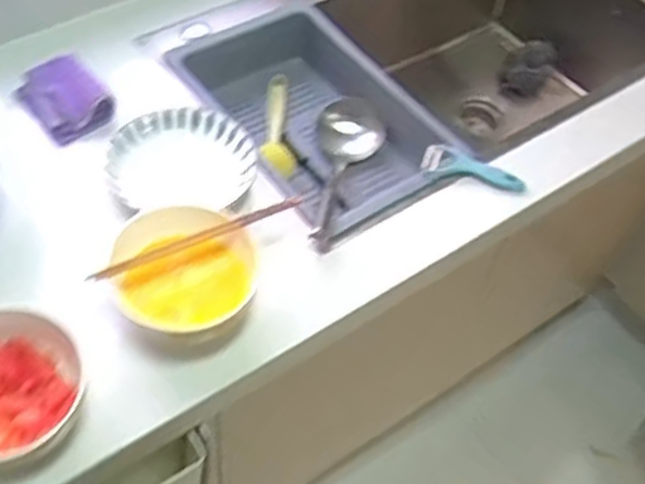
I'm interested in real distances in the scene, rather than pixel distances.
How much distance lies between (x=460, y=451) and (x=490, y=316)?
0.388 meters

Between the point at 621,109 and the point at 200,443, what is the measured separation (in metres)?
0.691

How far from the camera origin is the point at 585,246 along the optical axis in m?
1.921

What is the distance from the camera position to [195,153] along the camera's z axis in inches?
36.72

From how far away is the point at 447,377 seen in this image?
1.996 metres

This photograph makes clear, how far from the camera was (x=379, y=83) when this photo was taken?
1065mm

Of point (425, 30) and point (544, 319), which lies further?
point (544, 319)

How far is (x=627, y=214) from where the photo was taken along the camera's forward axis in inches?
73.02

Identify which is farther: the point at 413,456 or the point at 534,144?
the point at 413,456

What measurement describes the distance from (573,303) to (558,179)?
96.2 centimetres

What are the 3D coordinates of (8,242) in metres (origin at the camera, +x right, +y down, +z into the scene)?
(-0.349, 0.001, 0.836)

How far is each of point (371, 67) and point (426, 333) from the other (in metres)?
1.029

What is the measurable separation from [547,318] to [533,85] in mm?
807

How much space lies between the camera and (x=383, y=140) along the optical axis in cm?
108.0

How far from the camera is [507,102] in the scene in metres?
1.365

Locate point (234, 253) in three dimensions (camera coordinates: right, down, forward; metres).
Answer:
(-0.091, 0.013, 0.789)

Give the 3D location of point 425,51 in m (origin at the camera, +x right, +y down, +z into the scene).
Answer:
(0.208, -0.388, 1.586)

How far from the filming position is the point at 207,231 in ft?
2.590

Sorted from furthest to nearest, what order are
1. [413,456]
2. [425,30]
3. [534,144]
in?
[413,456]
[425,30]
[534,144]

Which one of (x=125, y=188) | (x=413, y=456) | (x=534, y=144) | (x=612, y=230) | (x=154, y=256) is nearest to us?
(x=154, y=256)

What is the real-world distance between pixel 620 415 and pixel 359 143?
1253 millimetres

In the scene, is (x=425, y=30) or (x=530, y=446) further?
(x=530, y=446)

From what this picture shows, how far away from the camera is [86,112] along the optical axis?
942 mm
